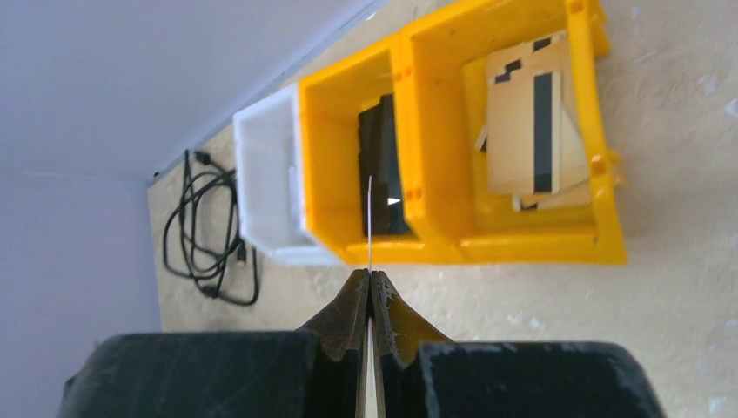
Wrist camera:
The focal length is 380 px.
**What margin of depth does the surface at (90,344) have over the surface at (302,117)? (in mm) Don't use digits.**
three hundred seventy-five millimetres

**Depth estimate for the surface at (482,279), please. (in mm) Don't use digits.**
three hundred twenty-one millimetres

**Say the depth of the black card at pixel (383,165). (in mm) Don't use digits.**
three hundred sixty millimetres

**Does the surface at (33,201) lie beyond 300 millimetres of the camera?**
yes

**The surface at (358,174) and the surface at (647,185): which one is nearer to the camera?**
the surface at (647,185)

